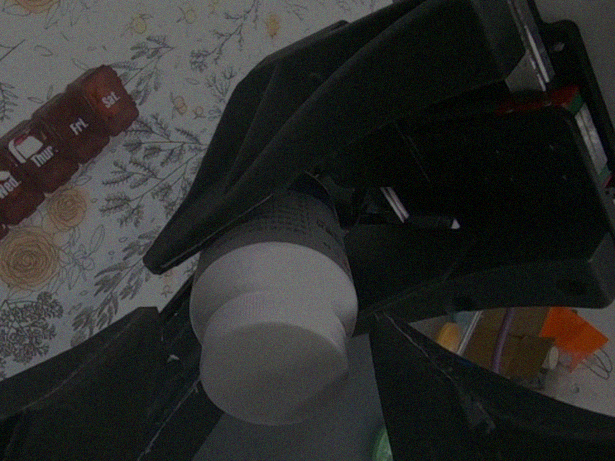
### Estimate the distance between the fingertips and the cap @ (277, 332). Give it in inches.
1.2 inches

